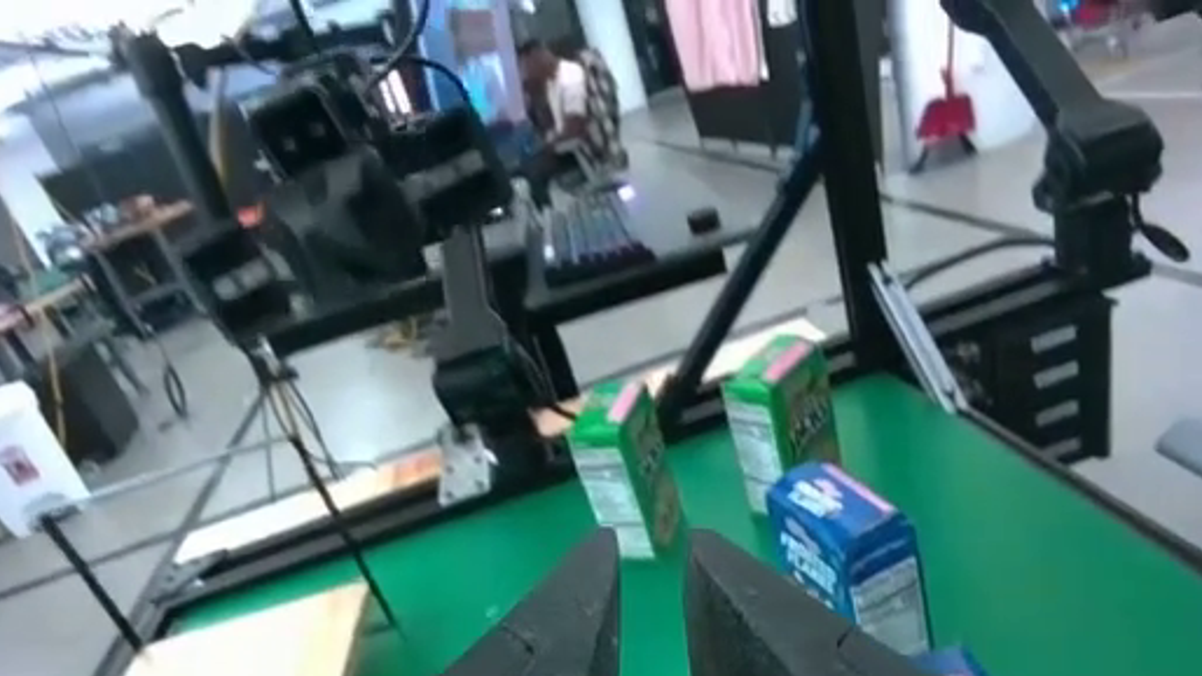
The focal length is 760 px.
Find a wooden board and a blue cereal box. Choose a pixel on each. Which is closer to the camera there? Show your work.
Wooden board: pixel (260, 665), depth ≈ 53.6 cm
Blue cereal box: pixel (847, 541), depth ≈ 35.0 cm
Compare the depths: 35.0 < 53.6
Closer: blue cereal box
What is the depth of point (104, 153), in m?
4.215
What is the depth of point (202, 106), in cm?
105.5
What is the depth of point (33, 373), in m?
3.700
